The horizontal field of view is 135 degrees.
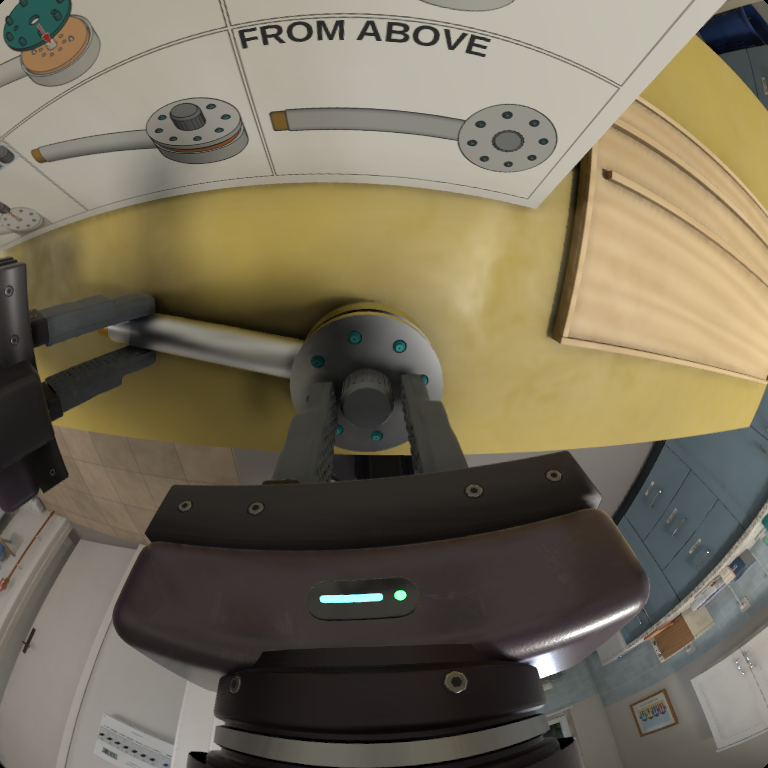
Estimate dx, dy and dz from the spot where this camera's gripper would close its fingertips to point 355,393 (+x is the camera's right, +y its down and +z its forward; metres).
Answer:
(-0.005, -0.002, -0.016)

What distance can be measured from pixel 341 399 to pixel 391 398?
2.3 centimetres

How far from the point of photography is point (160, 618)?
0.04 meters

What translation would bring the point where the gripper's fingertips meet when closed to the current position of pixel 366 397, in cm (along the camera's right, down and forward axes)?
(0.0, 0.0, -1.5)

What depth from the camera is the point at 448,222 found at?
0.530ft

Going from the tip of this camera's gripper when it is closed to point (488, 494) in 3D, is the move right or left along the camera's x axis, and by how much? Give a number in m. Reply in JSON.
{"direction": "right", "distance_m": 0.031}

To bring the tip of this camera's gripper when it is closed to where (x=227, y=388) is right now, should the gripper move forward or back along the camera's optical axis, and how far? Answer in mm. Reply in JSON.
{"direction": "forward", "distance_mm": 35}

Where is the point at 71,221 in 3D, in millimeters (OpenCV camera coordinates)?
(-214, -111, 129)

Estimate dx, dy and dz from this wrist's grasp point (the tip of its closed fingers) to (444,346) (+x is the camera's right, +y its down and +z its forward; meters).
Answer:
(0.044, -0.029, 0.030)

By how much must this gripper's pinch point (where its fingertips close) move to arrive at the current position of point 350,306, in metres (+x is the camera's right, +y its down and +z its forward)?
(-0.010, -0.047, 0.007)

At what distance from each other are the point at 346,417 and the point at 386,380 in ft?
0.09

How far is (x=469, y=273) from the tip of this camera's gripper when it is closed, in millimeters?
90

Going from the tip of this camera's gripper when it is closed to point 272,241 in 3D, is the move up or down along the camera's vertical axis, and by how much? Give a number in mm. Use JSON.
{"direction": "up", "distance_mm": 85}

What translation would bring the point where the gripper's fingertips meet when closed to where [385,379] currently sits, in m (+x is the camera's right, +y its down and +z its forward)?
(0.008, -0.008, -0.005)

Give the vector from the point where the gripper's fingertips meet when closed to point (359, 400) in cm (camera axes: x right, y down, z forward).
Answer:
(-0.3, 0.2, -1.5)

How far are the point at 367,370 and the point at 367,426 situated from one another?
0.090 feet

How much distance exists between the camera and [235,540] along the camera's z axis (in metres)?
0.06

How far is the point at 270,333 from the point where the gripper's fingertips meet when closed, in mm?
73

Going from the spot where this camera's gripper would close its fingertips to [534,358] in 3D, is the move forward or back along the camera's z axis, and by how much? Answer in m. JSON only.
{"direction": "forward", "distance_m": 0.037}

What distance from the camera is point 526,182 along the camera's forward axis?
13.1cm
